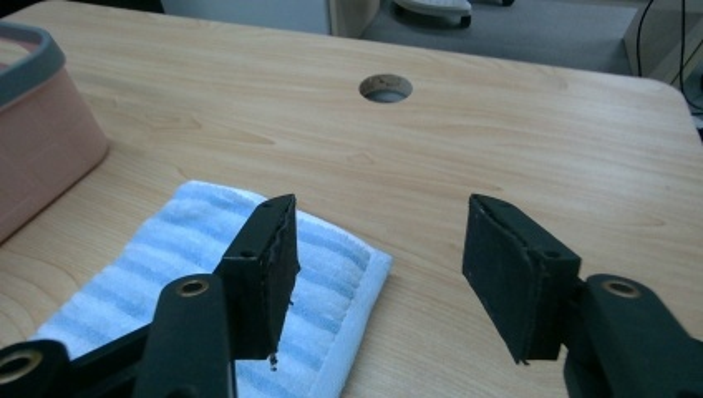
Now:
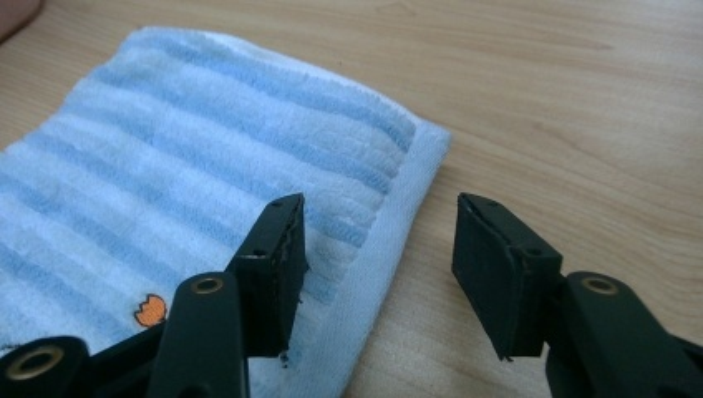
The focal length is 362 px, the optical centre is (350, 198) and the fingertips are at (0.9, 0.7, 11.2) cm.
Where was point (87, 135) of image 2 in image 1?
[158, 260]
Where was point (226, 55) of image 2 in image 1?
[249, 205]
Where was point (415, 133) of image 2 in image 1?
[370, 258]
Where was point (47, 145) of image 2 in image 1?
[132, 268]
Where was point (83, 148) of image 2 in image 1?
[157, 270]
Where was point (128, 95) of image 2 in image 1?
[183, 231]
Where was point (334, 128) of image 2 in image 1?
[319, 256]
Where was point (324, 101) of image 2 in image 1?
[313, 238]
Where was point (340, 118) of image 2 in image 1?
[324, 250]
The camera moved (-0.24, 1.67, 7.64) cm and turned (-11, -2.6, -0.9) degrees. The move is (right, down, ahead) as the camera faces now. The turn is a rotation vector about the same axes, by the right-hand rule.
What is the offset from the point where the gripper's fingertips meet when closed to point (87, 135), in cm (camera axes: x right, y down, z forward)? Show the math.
Same point in image 1: (158, 260)
Lens distortion: small
With the camera's turn undone = (158, 260) rotated by (11, 2.6, 0.9) degrees = (181, 187)
Shift in x = 181 − 87 = 94 px
Pixels from centre = 181 − 350 = -169 px
Depth = (focal length × move right − pixels from centre × move ahead) / shift = (362 × (-0.24) − (-169) × 7.64) / 94 = (-86.88 − (-1291.16)) / 94 = 1204.28 / 94 = 12.8 cm
Right of the camera = (x − centre x) × depth / focal length = (87 − 350) × 12.8 / 362 = -9.3 cm
Down from the camera = (y − centre y) × depth / focal length = (135 − 198) × 12.8 / 362 = -2.2 cm
Offset = (right, down, depth) − fingertips = (-9.3, -2.2, 12.8) − (0.9, 0.7, 11.2) = (-10.2, -2.9, 1.6) cm
Would the fingertips close on that exact spot? no
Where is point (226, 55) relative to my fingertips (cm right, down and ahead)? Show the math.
Same point in image 1: (249, 205)
Lens distortion: small
With the camera's turn undone = (249, 205) rotated by (11, 2.6, 0.9) degrees = (266, 134)
Shift in y = 134 − 55 = 79 px
Pixels from centre = 134 − 198 = -64 px
Depth = (focal length × move down − pixels from centre × move ahead) / shift = (362 × 1.67 − (-64) × 7.64) / 79 = (604.54 − (-488.96)) / 79 = 1093.5 / 79 = 13.8 cm
Right of the camera = (x − centre x) × depth / focal length = (226 − 350) × 13.8 / 362 = -4.7 cm
Down from the camera = (y − centre y) × depth / focal length = (55 − 198) × 13.8 / 362 = -5.5 cm
Offset = (right, down, depth) − fingertips = (-4.7, -5.5, 13.8) − (0.9, 0.7, 11.2) = (-5.6, -6.2, 2.6) cm
Would the fingertips close on that exact spot? no
